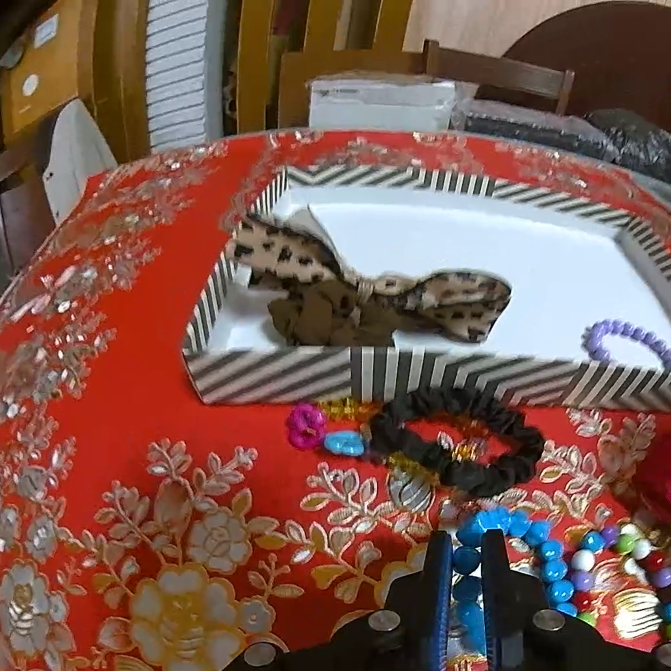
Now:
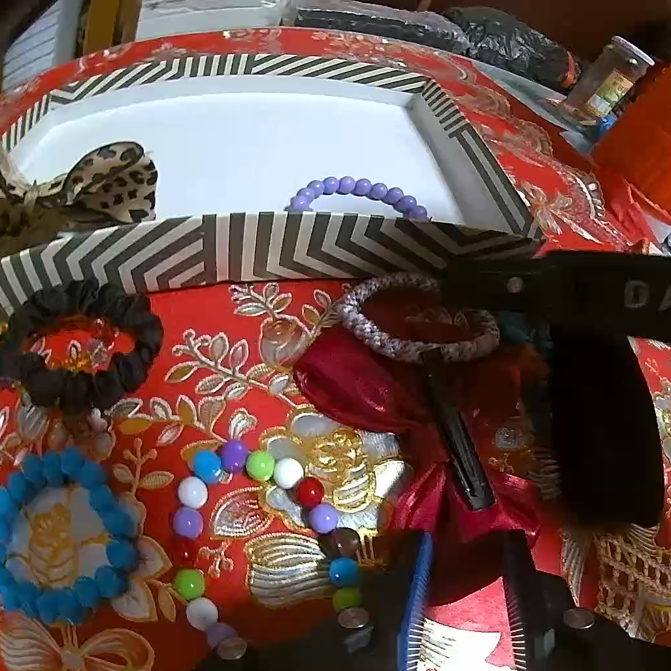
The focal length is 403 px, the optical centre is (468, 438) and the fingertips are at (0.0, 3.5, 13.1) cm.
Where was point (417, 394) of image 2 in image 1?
out of view
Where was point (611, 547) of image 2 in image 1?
out of view
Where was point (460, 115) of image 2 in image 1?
out of view
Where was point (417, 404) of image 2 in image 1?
out of view
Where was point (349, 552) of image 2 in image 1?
out of view
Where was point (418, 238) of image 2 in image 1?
out of view
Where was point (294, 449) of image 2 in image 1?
[640, 534]
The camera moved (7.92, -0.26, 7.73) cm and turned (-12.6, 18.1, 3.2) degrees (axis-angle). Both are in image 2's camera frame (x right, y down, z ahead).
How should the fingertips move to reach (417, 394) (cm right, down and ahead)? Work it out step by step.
In image 1: out of view, so can't triangulate
Depth by eye ≈ 14.1 cm
Right of the camera = (x − centre x) × depth / focal length = (417 − 468) × 14.1 / 403 = -1.8 cm
Down from the camera = (y − centre y) × depth / focal length = (394 − 438) × 14.1 / 403 = -1.5 cm
Offset = (right, down, depth) − fingertips = (-1.8, -1.5, 14.1) − (0.0, 3.5, 13.1) = (-1.8, -5.0, 1.0) cm
Between the fingers? no
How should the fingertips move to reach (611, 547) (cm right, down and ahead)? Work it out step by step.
In image 1: out of view, so can't triangulate
Depth by eye ≈ 16.6 cm
Right of the camera ≈ 6.3 cm
Down from the camera ≈ 4.8 cm
Offset = (right, down, depth) − fingertips = (6.3, 4.8, 16.6) − (0.0, 3.5, 13.1) = (6.3, 1.3, 3.5) cm
Between the fingers? no
